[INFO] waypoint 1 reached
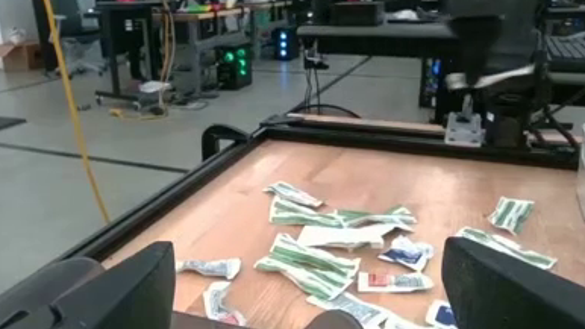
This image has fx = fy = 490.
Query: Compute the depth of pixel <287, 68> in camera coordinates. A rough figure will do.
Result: Approximately 541 cm.
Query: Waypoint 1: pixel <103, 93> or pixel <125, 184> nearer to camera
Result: Pixel <125, 184>.
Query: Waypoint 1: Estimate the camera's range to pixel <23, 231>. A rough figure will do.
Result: Approximately 220 cm.
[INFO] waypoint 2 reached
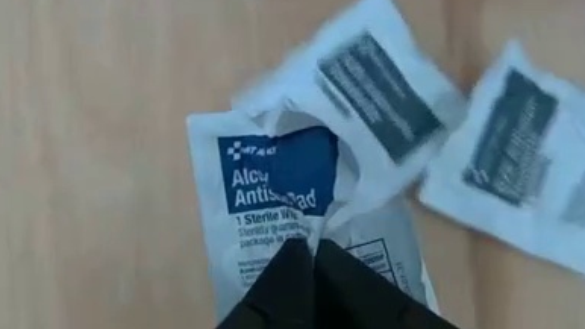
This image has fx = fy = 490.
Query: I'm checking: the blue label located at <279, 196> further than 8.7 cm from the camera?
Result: Yep.
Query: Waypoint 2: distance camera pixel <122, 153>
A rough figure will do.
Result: Approximately 14 cm.
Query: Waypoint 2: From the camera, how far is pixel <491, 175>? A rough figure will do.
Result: Approximately 14 cm.
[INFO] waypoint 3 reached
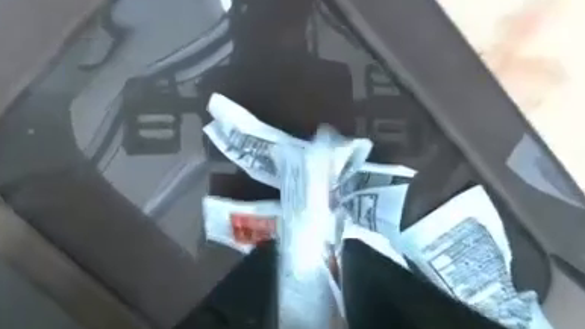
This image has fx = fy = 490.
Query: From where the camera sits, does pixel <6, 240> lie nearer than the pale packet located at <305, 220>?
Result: Nope.
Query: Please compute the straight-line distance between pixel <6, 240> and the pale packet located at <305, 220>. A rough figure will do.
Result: Approximately 10 cm.
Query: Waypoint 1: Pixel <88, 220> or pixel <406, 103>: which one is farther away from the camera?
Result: Pixel <406, 103>.
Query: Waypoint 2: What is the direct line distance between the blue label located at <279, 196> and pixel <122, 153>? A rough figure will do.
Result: Approximately 5 cm.
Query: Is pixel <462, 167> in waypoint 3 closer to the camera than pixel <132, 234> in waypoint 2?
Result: Nope.
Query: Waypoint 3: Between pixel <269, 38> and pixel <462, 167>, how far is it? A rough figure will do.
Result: Approximately 7 cm.
